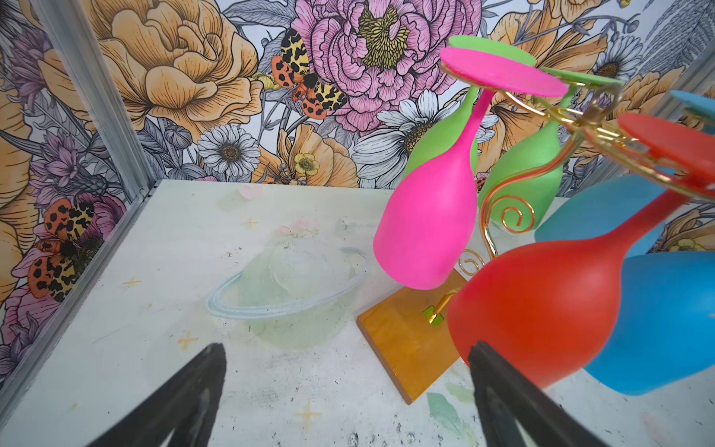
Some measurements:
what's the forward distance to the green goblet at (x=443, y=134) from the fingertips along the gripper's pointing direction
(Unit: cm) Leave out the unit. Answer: 21.3
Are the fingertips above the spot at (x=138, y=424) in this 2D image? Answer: yes
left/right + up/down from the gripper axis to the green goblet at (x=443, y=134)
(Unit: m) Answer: right 0.104, up 0.040
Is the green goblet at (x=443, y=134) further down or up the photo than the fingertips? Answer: up
